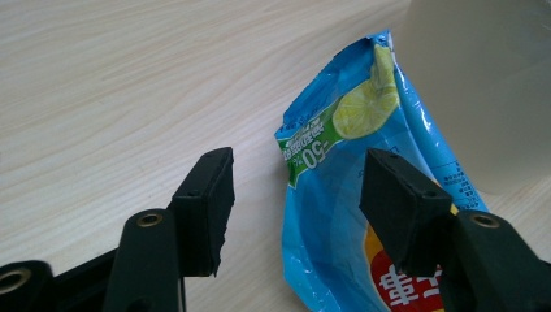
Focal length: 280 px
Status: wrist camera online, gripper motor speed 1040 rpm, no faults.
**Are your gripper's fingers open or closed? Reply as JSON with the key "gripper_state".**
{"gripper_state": "open"}

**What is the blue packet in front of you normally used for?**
Packaging a product

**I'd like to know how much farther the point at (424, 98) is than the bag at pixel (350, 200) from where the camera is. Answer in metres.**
0.068 m.

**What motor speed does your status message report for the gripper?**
1040 rpm

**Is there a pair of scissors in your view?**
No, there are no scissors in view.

